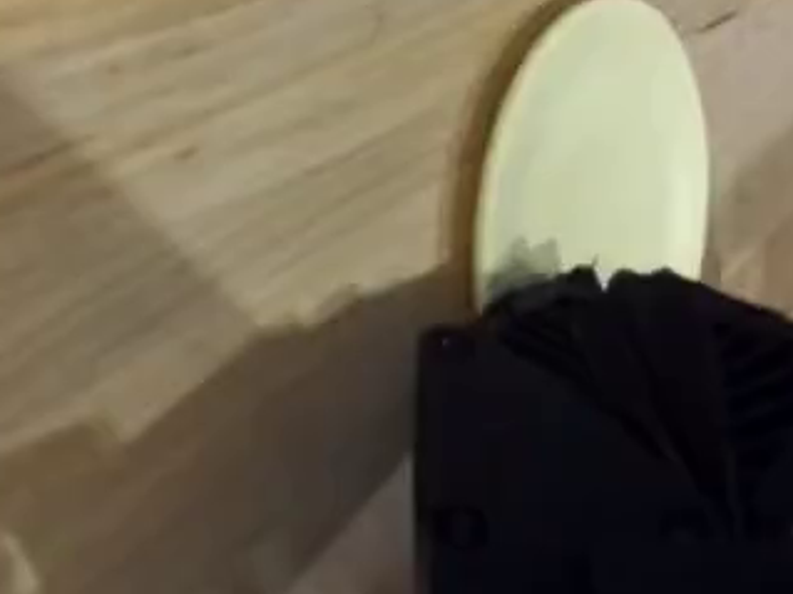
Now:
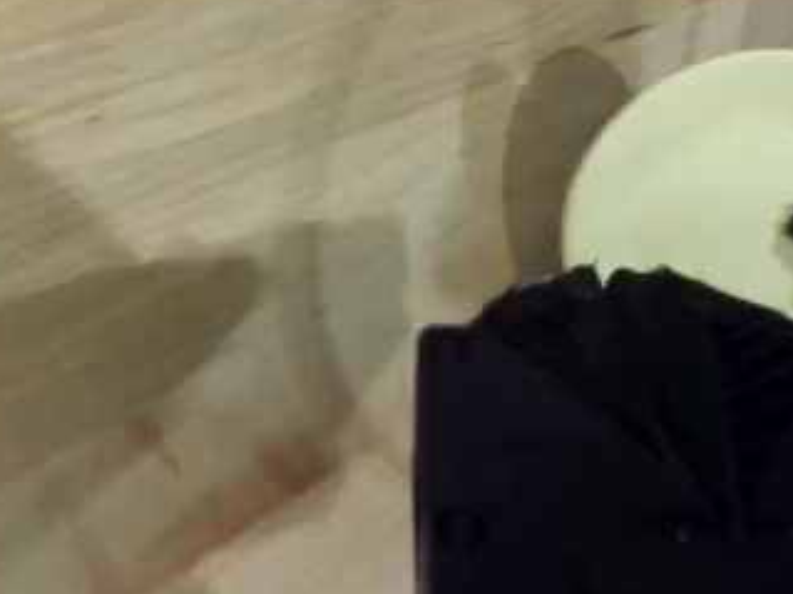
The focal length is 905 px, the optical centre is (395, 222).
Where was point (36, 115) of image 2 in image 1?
[117, 152]
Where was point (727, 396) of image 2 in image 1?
on the gripper
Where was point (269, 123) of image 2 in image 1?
[388, 147]
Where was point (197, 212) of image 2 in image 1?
[307, 276]
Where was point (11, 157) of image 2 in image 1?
[75, 218]
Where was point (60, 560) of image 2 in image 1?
out of view
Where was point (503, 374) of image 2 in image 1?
on the gripper
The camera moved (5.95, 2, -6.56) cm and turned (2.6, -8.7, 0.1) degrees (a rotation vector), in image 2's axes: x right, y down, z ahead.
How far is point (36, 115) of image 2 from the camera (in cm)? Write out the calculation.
In image 1: (117, 152)
Lens distortion: small
Corrected for the turn = (117, 152) rotated by (-2.6, 8.7, -0.1) degrees = (262, 195)
Shift in x = 262 - 36 = 226 px
Pixels from centre = 262 - 395 = -133 px
Depth = (focal length · move right - pixels from centre · move ahead) / shift = (905 · 5.95 - (-133) · (-6.56)) / 226 = (5384.75 - 872.48) / 226 = 4512.27 / 226 = 20.0 cm
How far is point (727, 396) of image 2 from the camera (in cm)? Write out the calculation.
In image 1: it moves with the camera, so can't triangulate
Depth by eye ≈ 15.5 cm
